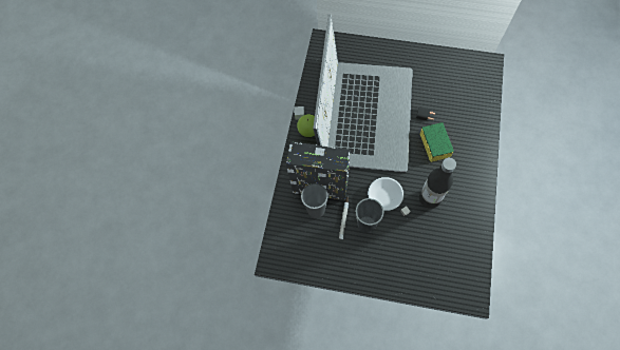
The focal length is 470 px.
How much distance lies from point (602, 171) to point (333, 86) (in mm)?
1413

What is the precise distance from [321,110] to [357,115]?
0.22m

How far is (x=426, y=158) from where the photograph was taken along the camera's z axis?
1.32 m

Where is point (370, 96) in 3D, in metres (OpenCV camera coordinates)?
(0.179, -0.232, 1.387)

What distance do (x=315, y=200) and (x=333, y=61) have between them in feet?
1.31

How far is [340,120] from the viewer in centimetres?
136.0

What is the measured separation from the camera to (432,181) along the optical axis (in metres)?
1.13

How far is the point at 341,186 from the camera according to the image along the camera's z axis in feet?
3.89

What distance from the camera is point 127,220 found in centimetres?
205.9

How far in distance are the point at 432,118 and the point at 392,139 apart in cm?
13.6

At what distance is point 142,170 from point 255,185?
0.53 meters

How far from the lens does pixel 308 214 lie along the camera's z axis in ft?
4.16

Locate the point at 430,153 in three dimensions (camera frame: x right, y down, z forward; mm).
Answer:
(334, -60, 1290)

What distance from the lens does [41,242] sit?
2040mm

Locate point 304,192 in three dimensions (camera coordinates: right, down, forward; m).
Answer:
(-0.012, 0.044, 1.186)

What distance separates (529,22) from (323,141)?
1688mm

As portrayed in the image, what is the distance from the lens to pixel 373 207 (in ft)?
3.91

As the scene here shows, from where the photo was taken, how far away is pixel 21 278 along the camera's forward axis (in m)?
1.98
